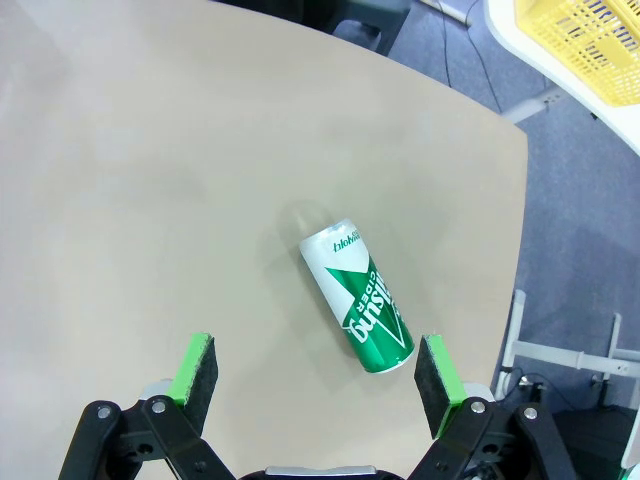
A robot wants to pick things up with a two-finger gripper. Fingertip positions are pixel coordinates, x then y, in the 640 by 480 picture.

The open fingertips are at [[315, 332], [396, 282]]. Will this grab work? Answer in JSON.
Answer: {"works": true}

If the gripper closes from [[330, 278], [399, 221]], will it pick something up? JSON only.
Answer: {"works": false, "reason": "finger_hits_object"}

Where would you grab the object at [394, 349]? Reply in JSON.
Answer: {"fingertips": [[319, 336], [389, 272]]}

